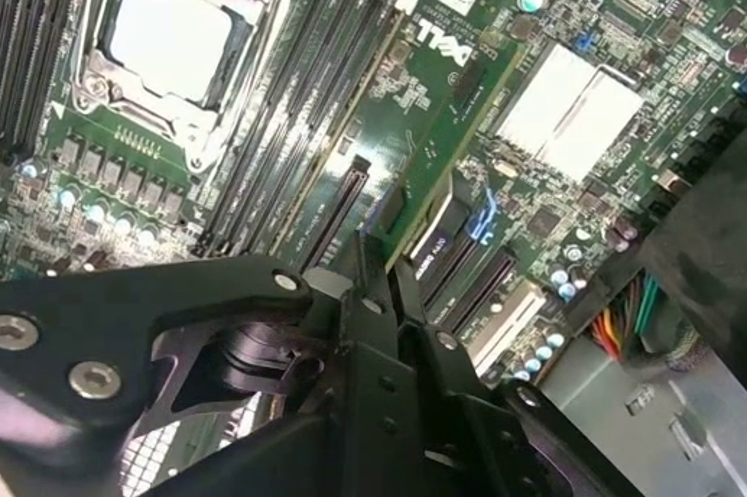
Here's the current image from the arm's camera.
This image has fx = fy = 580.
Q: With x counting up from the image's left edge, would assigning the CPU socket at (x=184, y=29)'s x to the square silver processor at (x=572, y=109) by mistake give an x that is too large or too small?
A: Too small.
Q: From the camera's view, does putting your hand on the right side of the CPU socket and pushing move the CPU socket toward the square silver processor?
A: No.
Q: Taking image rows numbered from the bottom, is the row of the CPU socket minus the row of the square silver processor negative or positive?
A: Positive.
